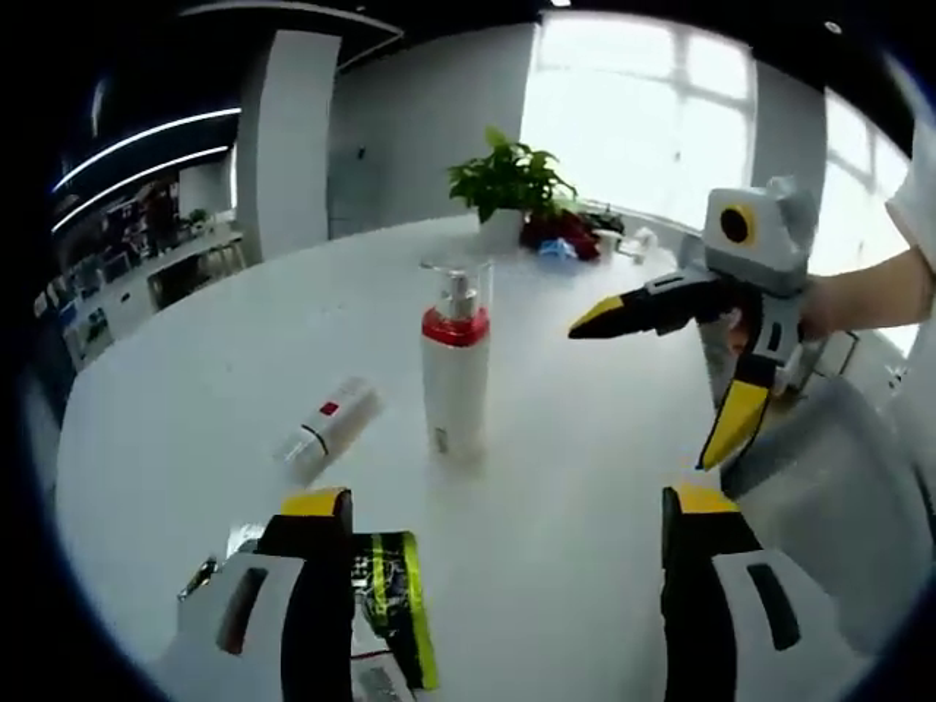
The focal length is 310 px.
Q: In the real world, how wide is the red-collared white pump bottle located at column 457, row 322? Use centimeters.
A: approx. 4.3 cm
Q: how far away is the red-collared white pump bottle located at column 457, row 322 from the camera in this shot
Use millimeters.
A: approx. 184 mm
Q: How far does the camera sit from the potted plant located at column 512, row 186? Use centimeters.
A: approx. 76.2 cm
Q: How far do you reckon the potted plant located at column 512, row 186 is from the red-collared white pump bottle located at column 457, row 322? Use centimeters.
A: approx. 74.1 cm
